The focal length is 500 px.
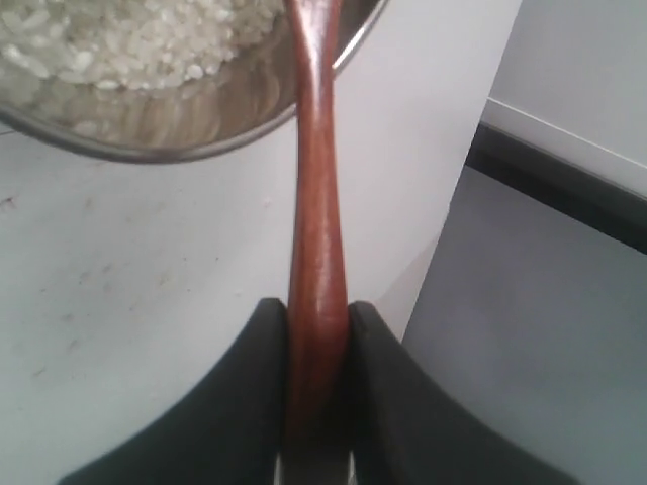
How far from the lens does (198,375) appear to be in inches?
12.16

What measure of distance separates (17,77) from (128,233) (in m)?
0.08

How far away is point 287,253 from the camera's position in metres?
0.33

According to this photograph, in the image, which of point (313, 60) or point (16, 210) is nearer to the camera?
point (313, 60)

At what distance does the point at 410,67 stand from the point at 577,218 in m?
0.72

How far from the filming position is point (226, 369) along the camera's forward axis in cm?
8.6

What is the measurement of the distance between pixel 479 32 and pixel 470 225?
2.169ft

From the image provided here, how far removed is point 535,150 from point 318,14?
3.152 ft

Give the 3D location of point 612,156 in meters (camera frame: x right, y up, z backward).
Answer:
(0.511, 0.114, -0.889)

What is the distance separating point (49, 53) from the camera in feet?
0.48

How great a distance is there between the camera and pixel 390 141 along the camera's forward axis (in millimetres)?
393

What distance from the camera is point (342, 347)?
101mm

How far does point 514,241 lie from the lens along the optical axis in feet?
3.32

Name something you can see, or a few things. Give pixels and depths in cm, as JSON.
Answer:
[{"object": "grains", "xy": [121, 40], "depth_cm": 16.3}]

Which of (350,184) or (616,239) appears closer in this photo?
(350,184)

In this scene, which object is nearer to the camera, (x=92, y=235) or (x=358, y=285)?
(x=92, y=235)

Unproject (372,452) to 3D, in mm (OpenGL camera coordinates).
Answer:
(7, -34, -73)

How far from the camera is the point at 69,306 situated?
0.20 meters
